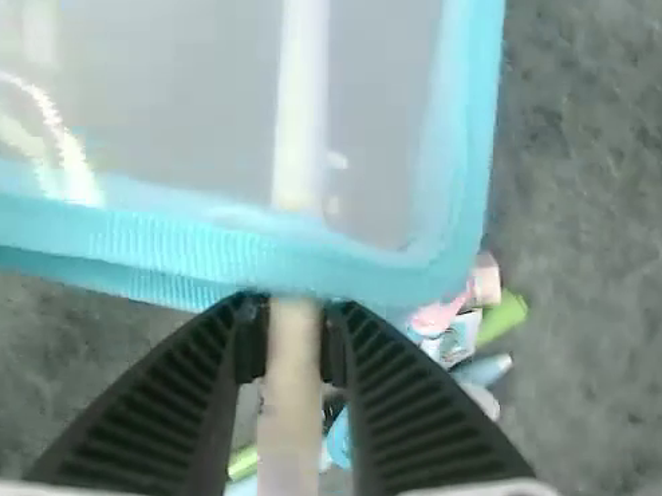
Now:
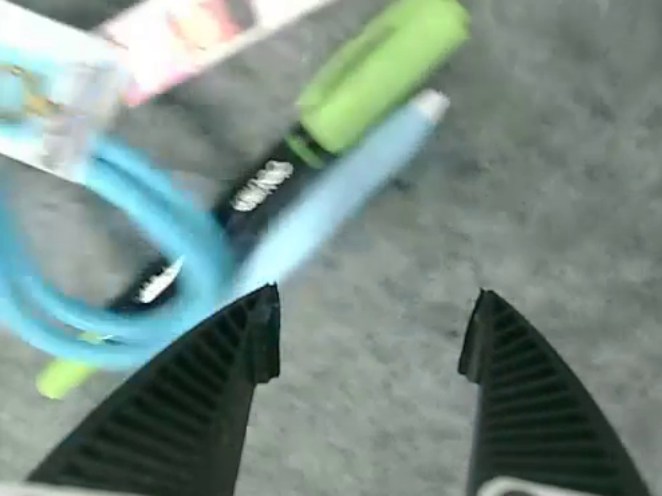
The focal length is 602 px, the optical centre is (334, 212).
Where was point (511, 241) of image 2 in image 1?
[520, 448]
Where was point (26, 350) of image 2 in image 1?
hidden
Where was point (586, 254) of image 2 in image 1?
[558, 466]
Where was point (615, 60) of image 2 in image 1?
[601, 369]
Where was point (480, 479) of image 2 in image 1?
on the gripper
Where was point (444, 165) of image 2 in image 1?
[496, 395]
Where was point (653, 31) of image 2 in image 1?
[623, 360]
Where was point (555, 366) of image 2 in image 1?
on the gripper
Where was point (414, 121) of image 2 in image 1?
[492, 371]
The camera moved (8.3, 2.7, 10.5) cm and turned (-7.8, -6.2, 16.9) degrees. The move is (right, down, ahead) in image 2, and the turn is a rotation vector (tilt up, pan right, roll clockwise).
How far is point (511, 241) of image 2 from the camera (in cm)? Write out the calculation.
Match in image 1: (520, 448)
Lens distortion: small
With the camera's turn undone = (520, 448) rotated by (7.8, 6.2, -16.9) degrees = (635, 294)
Parallax in x = 635 − 511 = 124 px
Pixels from centre = 635 − 334 = 301 px
Depth = (focal length × move right − pixels from centre × move ahead) / parallax = (602 × 8.3 − 301 × 10.5) / 124 = (4996.6 − 3160.5) / 124 = 1836.1 / 124 = 14.8 cm
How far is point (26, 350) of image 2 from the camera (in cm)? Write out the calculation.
Match in image 1: hidden, so can't triangulate
Estimated depth ≈ 16.5 cm
